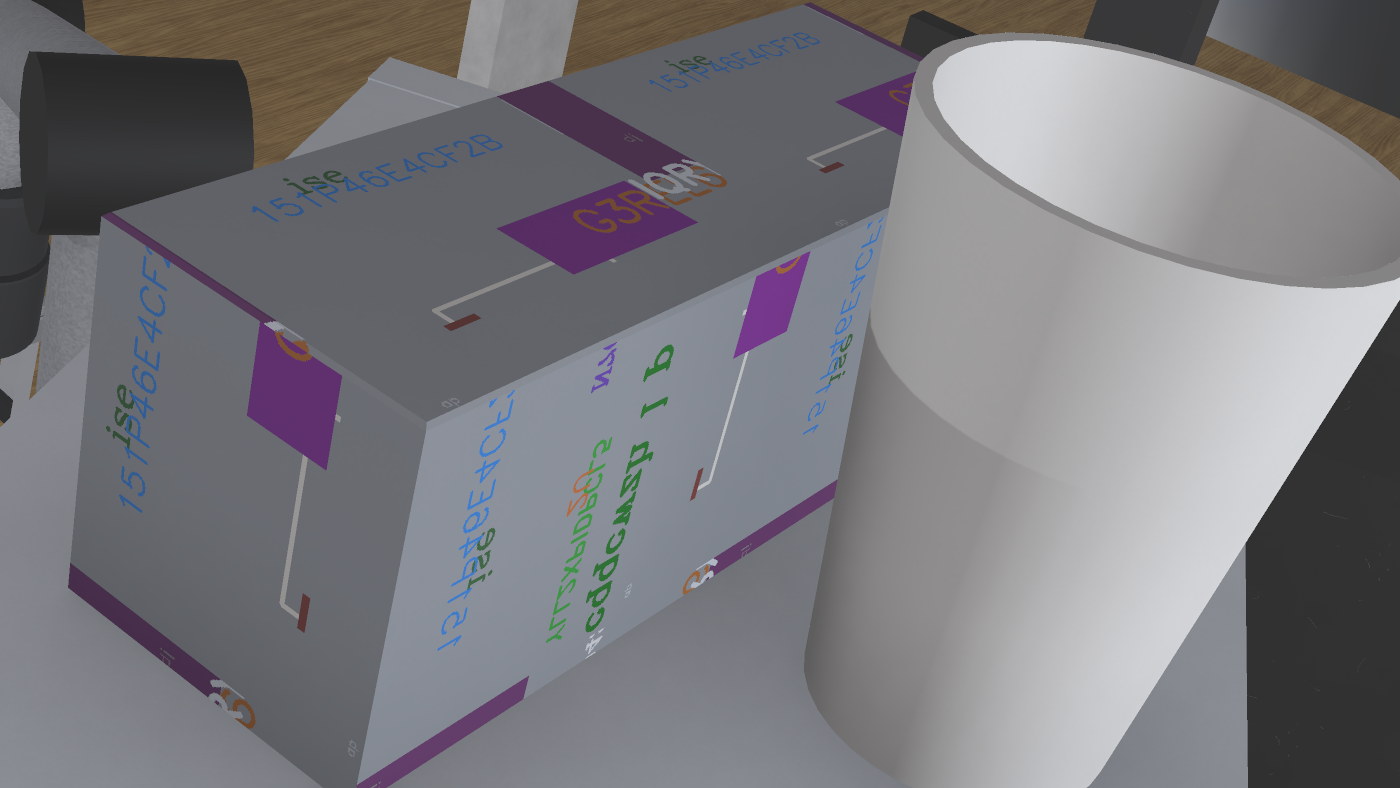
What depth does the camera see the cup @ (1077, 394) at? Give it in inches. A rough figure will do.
12 inches
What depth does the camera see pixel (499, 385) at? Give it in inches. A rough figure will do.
11 inches
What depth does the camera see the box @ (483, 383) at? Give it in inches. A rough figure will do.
11 inches
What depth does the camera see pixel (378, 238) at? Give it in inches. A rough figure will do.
13 inches
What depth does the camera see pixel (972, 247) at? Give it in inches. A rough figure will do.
12 inches
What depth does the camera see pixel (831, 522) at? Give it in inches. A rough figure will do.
14 inches
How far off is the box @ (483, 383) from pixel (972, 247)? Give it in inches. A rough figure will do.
3 inches
